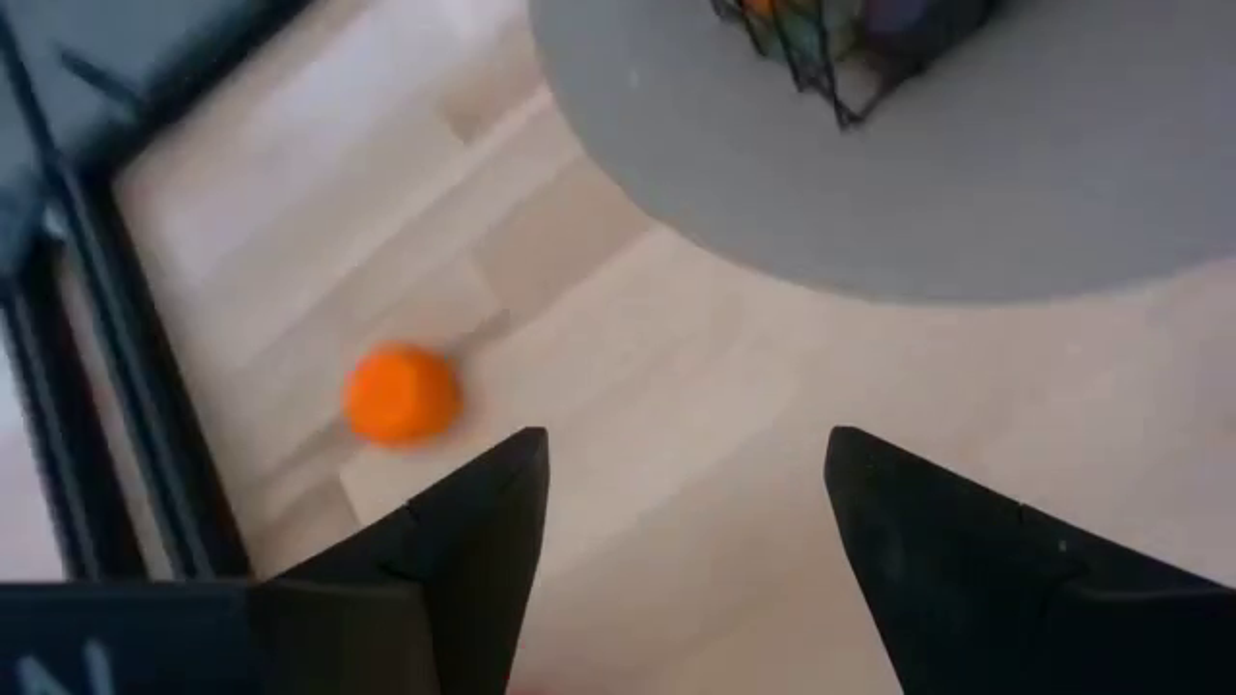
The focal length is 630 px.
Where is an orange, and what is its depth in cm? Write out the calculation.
Pixel: (400, 398)
Edge pixels: (346, 394), (458, 394)
Apparent size = 458 - 346 = 112 px
True size ≈ 4.4 cm
Distance = focal length × true size / apparent size = 630 × 4.4 / 112 = 24.8 cm
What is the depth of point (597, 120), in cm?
27.6
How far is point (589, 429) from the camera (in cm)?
24.0
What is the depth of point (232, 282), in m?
0.303
